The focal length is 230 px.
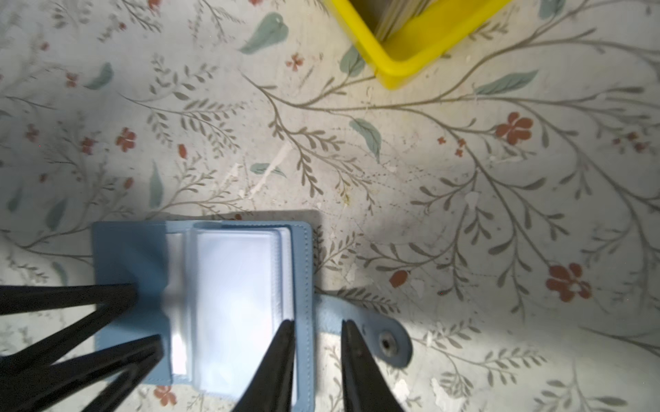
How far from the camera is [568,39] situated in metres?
0.113

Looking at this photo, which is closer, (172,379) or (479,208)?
(479,208)

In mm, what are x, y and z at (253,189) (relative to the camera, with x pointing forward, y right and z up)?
(146, -42, 8)

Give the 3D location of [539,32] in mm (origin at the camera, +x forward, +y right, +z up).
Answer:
(115, 110, 79)

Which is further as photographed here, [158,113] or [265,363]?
[158,113]

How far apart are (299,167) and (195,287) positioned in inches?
3.49

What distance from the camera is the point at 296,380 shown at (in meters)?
0.133

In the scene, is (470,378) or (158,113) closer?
(470,378)

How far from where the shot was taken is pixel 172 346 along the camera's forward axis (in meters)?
0.146

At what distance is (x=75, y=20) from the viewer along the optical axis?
174 mm

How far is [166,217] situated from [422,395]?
0.186 m

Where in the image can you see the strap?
[378,339]

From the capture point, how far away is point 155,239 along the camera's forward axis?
0.468 feet

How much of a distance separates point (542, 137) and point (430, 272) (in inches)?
3.29

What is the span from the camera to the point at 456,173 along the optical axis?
0.123 metres

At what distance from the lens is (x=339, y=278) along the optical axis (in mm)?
135

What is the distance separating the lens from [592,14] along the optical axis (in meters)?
0.111

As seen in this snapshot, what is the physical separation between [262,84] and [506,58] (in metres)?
0.134
